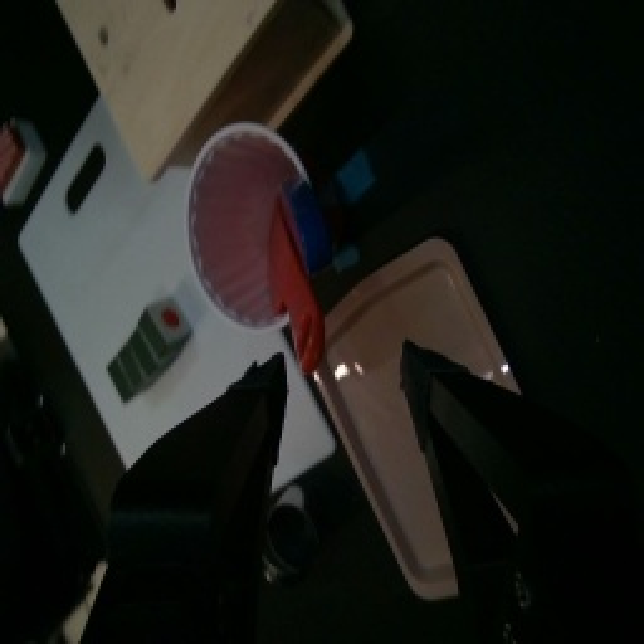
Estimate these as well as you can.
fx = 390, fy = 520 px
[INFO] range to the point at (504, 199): 11.4 in
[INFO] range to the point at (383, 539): 14.7 in
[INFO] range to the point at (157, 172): 10.5 in
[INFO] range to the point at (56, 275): 18.5 in
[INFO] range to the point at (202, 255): 10.8 in
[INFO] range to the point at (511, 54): 10.7 in
